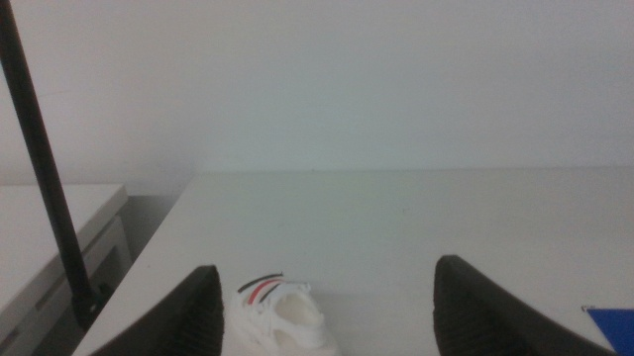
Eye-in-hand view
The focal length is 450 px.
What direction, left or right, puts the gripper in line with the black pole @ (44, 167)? Left
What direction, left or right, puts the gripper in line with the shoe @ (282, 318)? Left
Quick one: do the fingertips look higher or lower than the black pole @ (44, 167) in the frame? Lower
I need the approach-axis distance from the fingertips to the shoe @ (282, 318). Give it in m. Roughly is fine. About 0.16 meters
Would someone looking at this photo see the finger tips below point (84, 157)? Yes
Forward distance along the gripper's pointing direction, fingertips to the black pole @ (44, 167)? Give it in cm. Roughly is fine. About 31 centimeters
